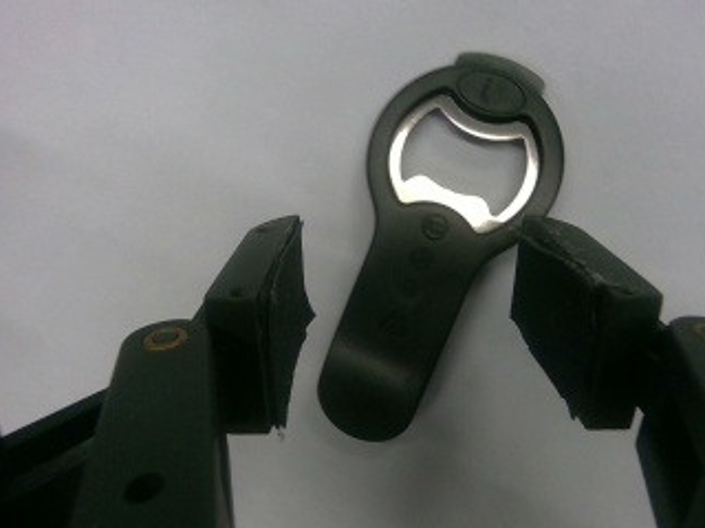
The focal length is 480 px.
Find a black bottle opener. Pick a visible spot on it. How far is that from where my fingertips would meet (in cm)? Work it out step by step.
Where the fingertips would meet: at (413, 291), depth ≈ 11.2 cm
Black bottle opener: at (439, 236), depth ≈ 11.6 cm
Forward = object depth − fingertip depth = 11.6 − 11.2 = 0.4 cm
Right of the fingertips ≈ 0.7 cm
Down from the fingertips ≈ -1.3 cm
Distance = √(forward² + right² + down²) = √(0.4² + 0.7² + (-1.3)²) = 1.5 cm
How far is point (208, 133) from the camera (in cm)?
13.3
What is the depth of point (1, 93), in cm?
14.4
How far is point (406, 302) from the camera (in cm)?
11.6
